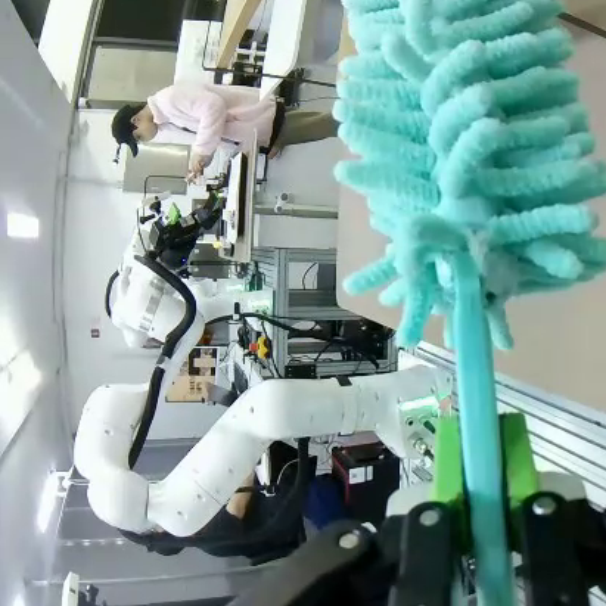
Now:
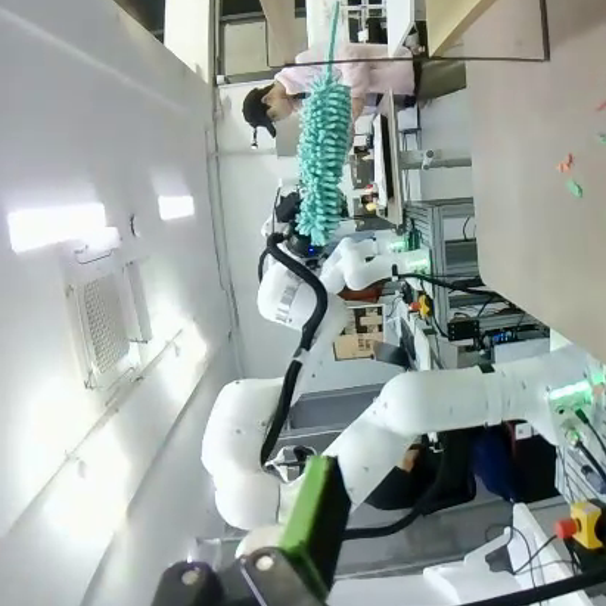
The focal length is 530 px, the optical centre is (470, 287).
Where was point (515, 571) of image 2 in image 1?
hidden
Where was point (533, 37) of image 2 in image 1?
hidden
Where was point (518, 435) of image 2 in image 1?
[351, 480]
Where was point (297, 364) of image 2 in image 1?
[160, 371]
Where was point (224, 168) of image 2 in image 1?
[71, 196]
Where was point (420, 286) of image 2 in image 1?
[261, 327]
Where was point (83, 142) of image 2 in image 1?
out of view
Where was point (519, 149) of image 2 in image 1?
hidden
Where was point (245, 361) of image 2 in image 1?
[70, 400]
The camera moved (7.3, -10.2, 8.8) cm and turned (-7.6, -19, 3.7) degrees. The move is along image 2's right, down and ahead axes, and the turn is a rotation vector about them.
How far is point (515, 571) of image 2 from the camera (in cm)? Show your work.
In image 1: hidden, so can't triangulate
Estimated depth ≈ 112.7 cm
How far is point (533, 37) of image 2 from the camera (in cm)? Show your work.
In image 1: hidden, so can't triangulate
Estimated depth ≈ 70.3 cm
